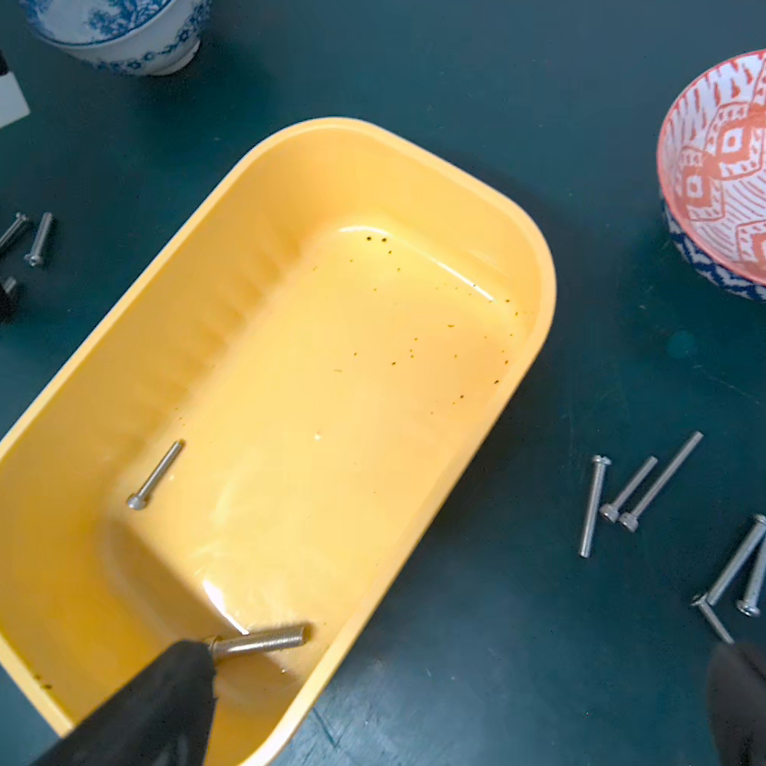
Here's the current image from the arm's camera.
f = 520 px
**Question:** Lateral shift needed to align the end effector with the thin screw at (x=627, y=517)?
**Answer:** right by 8.1 centimeters

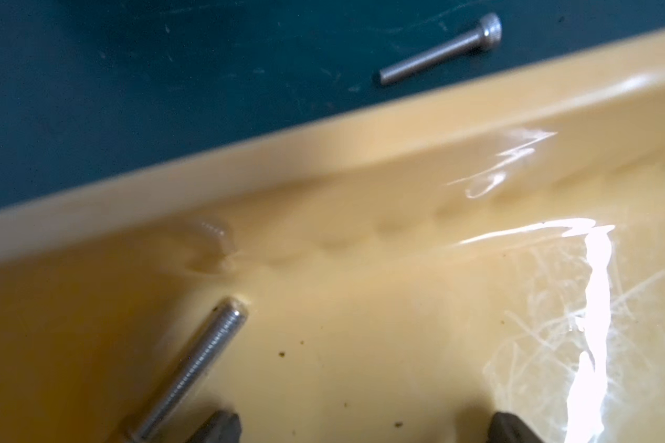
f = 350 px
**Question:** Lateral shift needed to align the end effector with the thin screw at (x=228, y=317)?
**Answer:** left by 3.6 centimeters

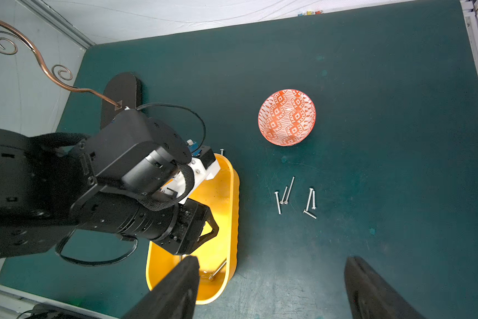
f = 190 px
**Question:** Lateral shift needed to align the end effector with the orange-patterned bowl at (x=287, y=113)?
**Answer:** right by 4.4 centimeters

